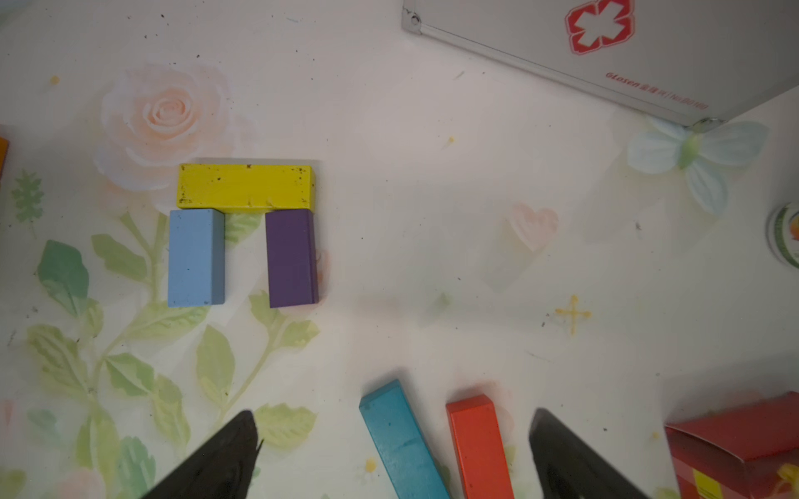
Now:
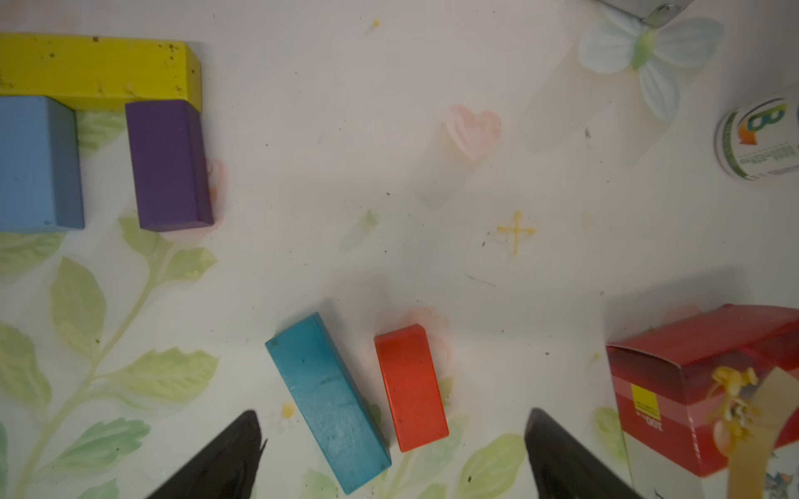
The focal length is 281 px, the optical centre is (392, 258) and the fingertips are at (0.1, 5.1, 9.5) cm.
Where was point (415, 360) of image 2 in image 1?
[483, 427]
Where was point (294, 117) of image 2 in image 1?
[384, 216]
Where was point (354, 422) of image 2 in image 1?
[431, 482]
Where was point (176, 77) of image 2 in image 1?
[302, 192]
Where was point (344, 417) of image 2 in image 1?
[422, 477]
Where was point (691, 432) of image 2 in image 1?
out of view
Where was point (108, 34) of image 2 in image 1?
[254, 158]
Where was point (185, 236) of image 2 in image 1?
[297, 311]
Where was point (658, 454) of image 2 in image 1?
out of view
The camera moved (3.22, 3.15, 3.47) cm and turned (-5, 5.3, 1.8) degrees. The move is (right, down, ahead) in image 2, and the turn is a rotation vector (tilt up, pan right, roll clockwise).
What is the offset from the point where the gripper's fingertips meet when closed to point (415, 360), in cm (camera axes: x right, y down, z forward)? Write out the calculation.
In image 1: (483, 427)
Lens distortion: small
Corrected for the turn = (483, 427) rotated by (5, -5.3, -1.8) degrees = (456, 389)
Shift in x = 456 - 415 = 41 px
Pixels from centre = 456 - 392 = 64 px
Depth = (focal length · move right - pixels from centre · move ahead) / shift = (281 · 3.22 - 64 · 3.47) / 41 = (904.82 - 222.08) / 41 = 682.74 / 41 = 16.7 cm
Right of the camera ≈ 1.4 cm
Down from the camera ≈ 5.6 cm
From the fingertips = (right, down, depth) - fingertips = (1.4, 5.6, 16.7) - (0.1, 5.1, 9.5) = (1.3, 0.5, 7.2) cm
Would the fingertips close on that exact spot? no
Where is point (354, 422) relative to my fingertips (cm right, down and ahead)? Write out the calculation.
In image 1: (431, 482)
Lens distortion: small
Corrected for the turn = (431, 482) rotated by (5, -5.3, -1.8) degrees = (409, 442)
Shift in x = 409 - 354 = 55 px
Pixels from centre = 409 - 392 = 17 px
Depth = (focal length · move right - pixels from centre · move ahead) / shift = (281 · 3.22 - 17 · 3.47) / 55 = (904.82 - 58.99) / 55 = 845.83 / 55 = 15.4 cm
Right of the camera ≈ -2.1 cm
Down from the camera ≈ 8.4 cm
From the fingertips = (right, down, depth) - fingertips = (-2.1, 8.4, 15.4) - (0.1, 5.1, 9.5) = (-2.2, 3.3, 5.9) cm
Would the fingertips close on that exact spot? no
